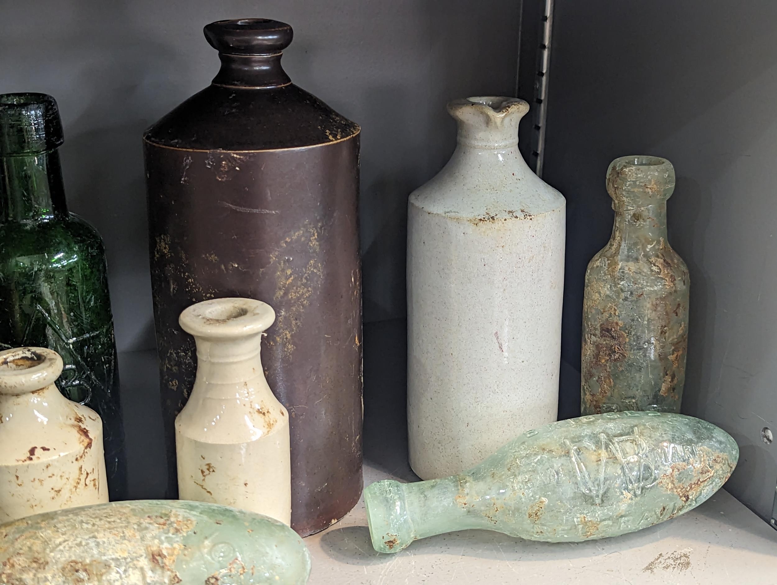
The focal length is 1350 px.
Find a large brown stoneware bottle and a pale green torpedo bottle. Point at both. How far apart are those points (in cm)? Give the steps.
Large brown stoneware bottle: pixel (264, 248), depth ≈ 78.2 cm
Pale green torpedo bottle: pixel (566, 482), depth ≈ 79.9 cm
Difference across the image ≈ 22.5 cm
Depth difference = 79.9 - 78.2 = 1.7 cm
Straight-line distance = sqrt(difference across the image^2 + depth difference^2) = sqrt(22.5^2 + 1.7^2) = 22.6 cm
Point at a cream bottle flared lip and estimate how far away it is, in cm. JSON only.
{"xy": [227, 318], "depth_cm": 75.6}
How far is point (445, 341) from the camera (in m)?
0.87
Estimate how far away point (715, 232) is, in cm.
85.4
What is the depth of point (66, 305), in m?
0.84
